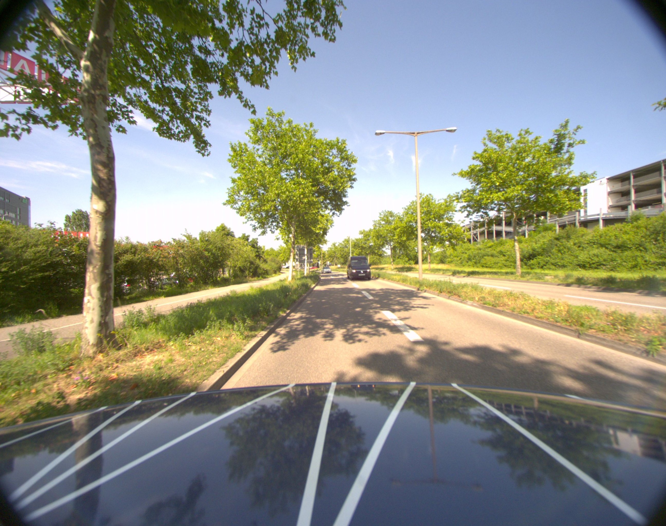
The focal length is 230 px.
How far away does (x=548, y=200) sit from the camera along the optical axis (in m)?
16.8

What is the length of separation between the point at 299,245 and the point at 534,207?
30478mm

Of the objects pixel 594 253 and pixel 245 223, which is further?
pixel 594 253

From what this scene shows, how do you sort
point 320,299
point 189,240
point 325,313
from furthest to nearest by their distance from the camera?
1. point 189,240
2. point 320,299
3. point 325,313

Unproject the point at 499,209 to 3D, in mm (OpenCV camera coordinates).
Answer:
(14610, -4933, 20705)

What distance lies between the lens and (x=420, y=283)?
1340 centimetres

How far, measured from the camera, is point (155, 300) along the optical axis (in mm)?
12442

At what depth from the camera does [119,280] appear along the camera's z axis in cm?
1141

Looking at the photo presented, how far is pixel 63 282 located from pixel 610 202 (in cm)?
9315

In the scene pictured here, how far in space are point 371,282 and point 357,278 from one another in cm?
632

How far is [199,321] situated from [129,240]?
9.79 meters

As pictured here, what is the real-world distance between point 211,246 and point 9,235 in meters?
11.9

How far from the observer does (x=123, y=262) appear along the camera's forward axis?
11.2 metres

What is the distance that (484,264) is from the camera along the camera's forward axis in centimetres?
4130

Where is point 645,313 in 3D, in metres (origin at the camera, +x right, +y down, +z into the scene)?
(9.01, 1.39, 6.77)

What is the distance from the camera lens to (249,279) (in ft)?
88.7

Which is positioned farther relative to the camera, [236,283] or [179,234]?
[236,283]

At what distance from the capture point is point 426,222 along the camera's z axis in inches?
1292

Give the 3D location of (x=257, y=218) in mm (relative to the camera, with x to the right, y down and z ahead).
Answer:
(-6086, -3696, 18490)

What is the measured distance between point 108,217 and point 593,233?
41.6 meters

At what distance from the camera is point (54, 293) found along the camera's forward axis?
8508 millimetres

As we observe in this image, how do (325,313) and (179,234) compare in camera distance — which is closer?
(325,313)

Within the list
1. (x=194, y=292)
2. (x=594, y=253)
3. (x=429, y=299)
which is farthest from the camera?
(x=594, y=253)
